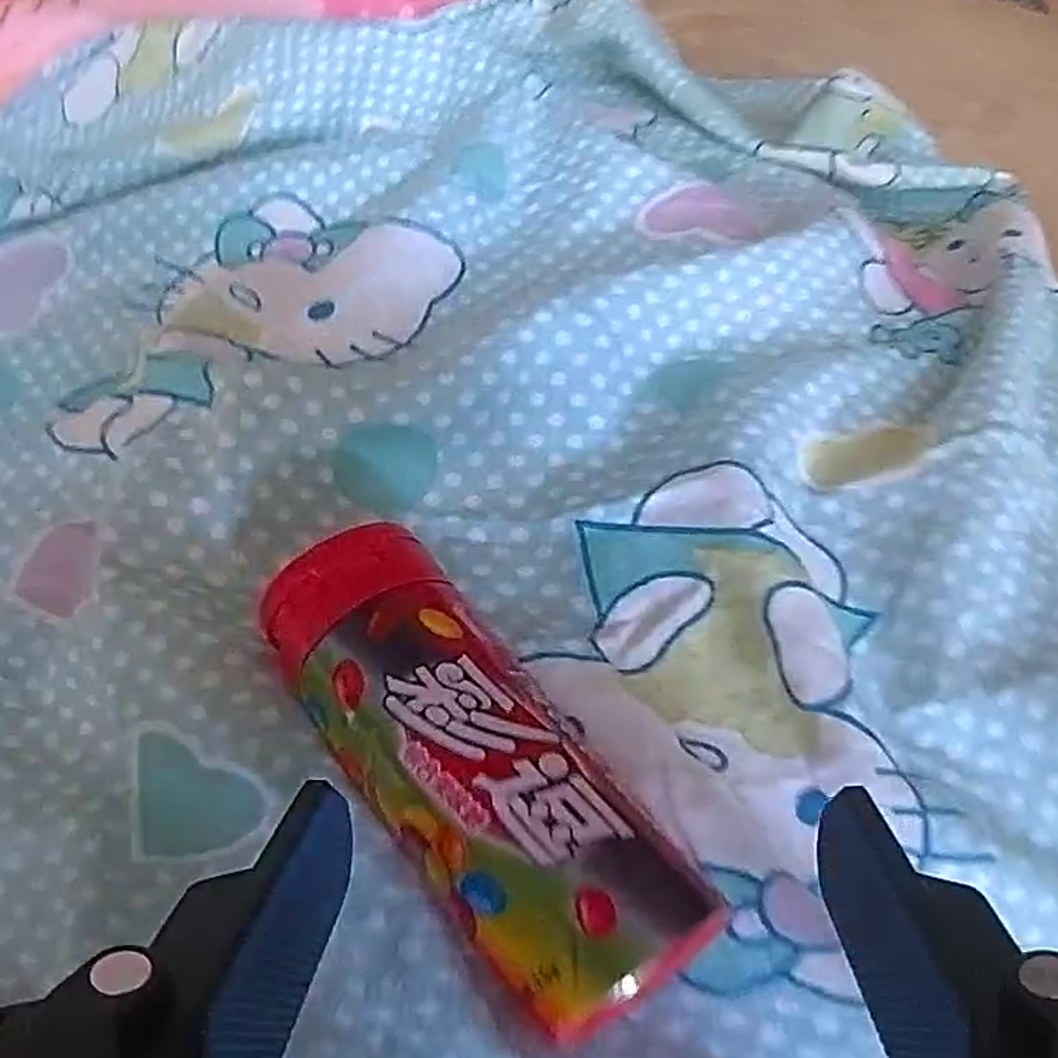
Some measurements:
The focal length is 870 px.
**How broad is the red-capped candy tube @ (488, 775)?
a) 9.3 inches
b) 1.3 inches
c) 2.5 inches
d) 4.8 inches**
b) 1.3 inches

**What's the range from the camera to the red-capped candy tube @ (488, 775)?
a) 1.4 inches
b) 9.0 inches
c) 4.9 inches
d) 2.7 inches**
c) 4.9 inches

